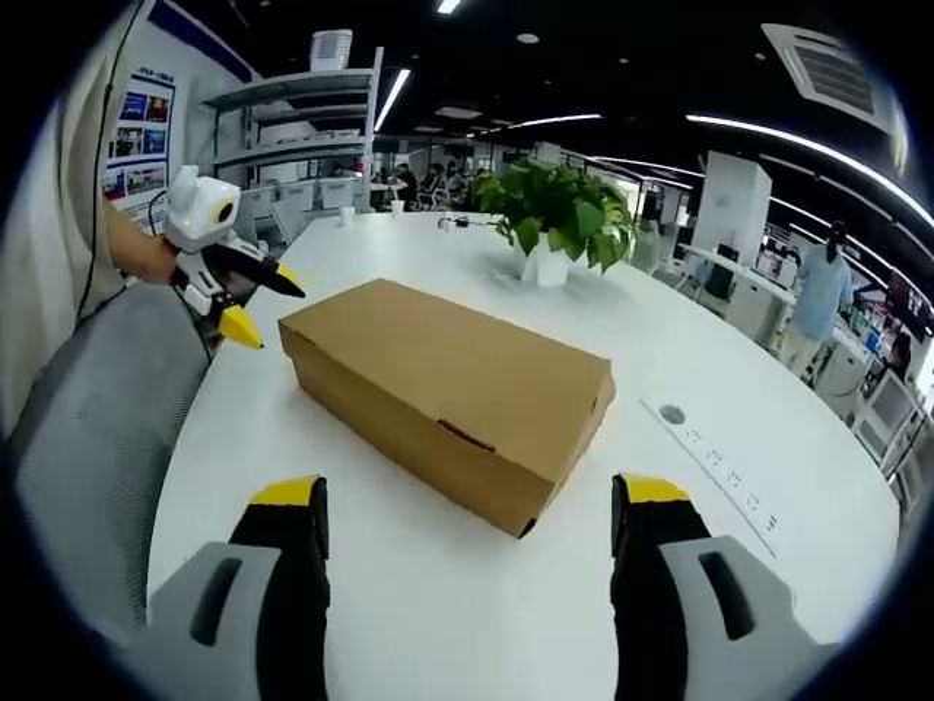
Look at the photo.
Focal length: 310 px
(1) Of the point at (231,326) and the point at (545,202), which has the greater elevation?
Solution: the point at (545,202)
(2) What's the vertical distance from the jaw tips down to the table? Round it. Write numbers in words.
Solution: twelve centimetres
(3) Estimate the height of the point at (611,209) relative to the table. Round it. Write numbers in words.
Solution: twenty-one centimetres
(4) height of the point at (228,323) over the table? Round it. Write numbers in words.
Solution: twelve centimetres
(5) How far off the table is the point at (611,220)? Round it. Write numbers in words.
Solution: eighteen centimetres
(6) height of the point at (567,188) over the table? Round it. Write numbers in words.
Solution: twenty-three centimetres
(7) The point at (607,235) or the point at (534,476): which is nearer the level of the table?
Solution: the point at (534,476)
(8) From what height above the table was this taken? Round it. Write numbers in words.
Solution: twenty-three centimetres
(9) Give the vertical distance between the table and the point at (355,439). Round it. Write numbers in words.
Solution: zero centimetres
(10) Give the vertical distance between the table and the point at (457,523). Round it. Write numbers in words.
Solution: zero centimetres
